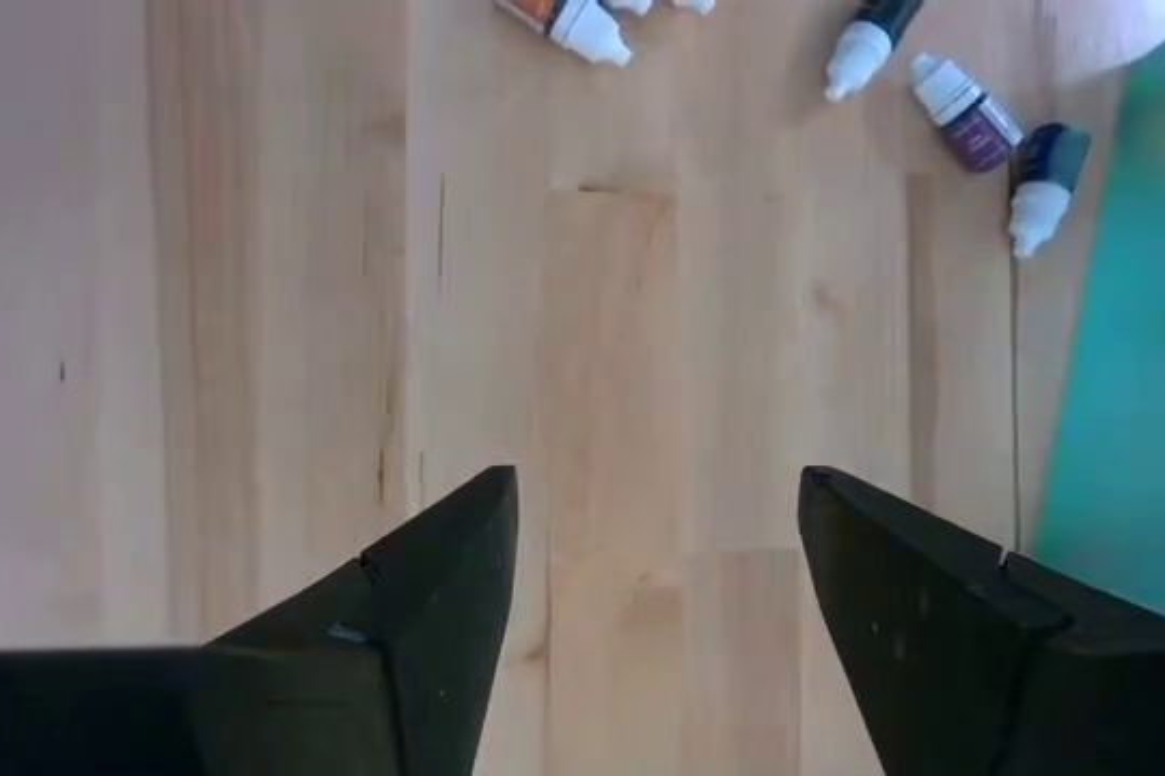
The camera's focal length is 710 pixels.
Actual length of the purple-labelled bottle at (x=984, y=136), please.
It's 1.8 in long.
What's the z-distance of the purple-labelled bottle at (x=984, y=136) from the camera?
The depth is 9.6 in.
